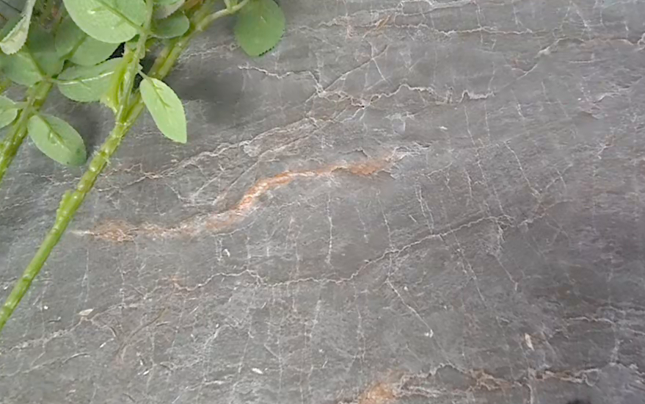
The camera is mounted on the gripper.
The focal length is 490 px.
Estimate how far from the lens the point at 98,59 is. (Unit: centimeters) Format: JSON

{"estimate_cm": 30.5}

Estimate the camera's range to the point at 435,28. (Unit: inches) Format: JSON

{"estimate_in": 10.8}

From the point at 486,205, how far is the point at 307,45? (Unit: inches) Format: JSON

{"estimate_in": 5.8}

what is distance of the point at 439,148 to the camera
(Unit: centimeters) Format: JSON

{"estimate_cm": 24.4}

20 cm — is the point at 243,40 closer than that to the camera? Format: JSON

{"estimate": false}

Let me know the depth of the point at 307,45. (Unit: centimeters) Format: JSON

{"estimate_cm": 30.1}

